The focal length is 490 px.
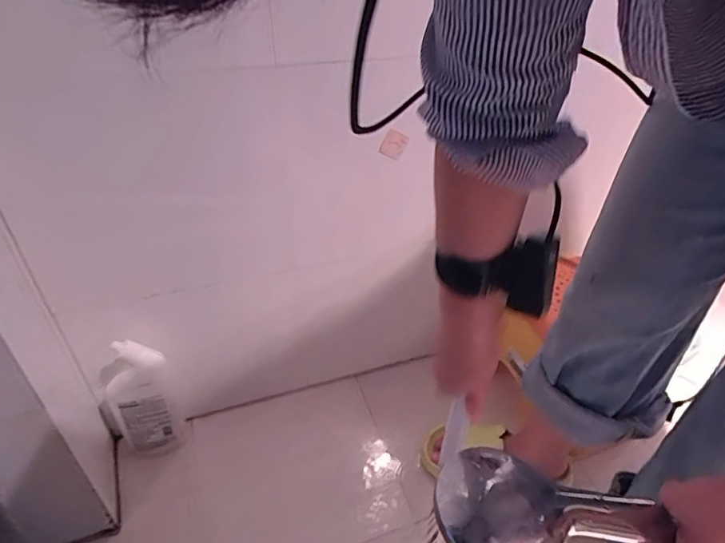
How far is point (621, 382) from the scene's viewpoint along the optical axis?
58.1 centimetres

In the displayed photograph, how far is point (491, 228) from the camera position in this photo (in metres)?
0.389

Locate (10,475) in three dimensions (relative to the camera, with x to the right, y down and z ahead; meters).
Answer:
(-0.428, 0.250, 0.633)

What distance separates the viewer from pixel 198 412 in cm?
87.6

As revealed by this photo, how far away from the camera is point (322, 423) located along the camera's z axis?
36.65 inches

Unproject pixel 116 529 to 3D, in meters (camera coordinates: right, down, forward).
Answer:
(-0.364, 0.385, 0.760)

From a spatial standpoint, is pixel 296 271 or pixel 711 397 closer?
pixel 711 397

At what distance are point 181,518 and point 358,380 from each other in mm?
378

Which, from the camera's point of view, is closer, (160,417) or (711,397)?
(711,397)

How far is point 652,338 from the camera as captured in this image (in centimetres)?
52.3

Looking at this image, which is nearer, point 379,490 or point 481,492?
point 481,492

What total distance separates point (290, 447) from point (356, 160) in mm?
519

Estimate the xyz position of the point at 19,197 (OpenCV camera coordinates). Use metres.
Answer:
(-0.394, -0.085, 0.596)

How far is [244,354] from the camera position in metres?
0.848

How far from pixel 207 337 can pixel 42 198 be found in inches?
11.35

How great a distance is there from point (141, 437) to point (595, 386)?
0.693 metres

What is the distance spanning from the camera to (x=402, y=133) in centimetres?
71.8

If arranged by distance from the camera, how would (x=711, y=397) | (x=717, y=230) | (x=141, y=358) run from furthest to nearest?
(x=141, y=358) → (x=711, y=397) → (x=717, y=230)

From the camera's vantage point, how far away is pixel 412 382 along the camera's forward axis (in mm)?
971

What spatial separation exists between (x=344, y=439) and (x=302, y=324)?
0.231 metres

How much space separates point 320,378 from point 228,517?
0.934 ft

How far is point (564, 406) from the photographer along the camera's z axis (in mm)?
650

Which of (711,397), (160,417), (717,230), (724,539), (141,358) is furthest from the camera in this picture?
(160,417)
